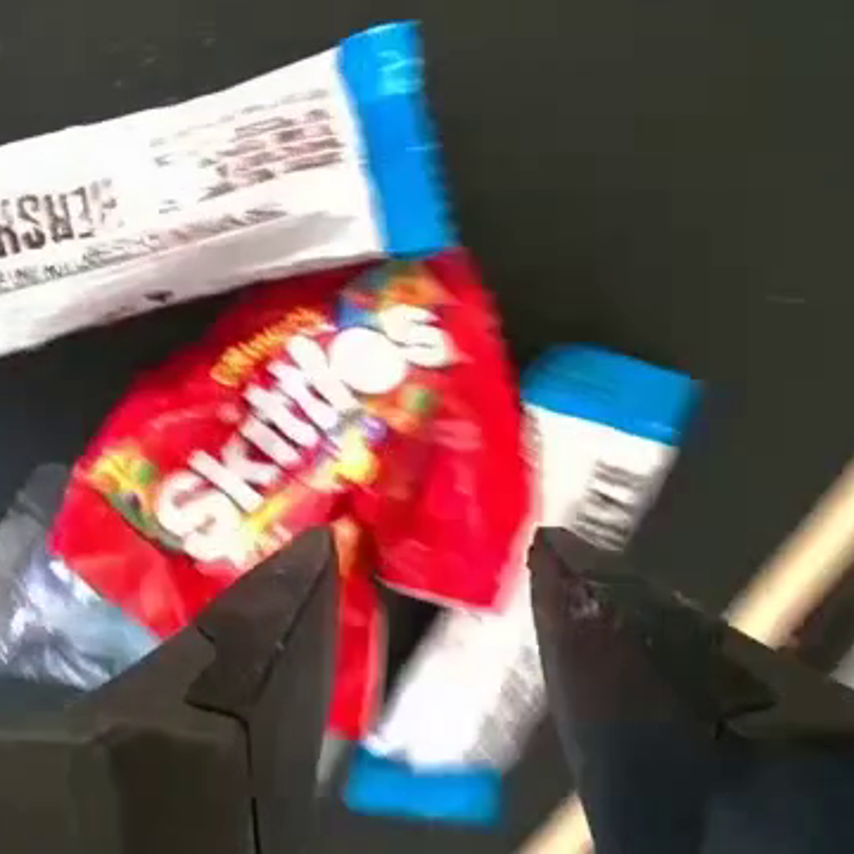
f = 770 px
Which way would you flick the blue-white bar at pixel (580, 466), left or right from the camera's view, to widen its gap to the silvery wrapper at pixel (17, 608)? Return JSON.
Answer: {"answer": "right"}
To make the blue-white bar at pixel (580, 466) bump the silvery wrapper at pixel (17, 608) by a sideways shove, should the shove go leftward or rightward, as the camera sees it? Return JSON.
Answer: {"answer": "leftward"}
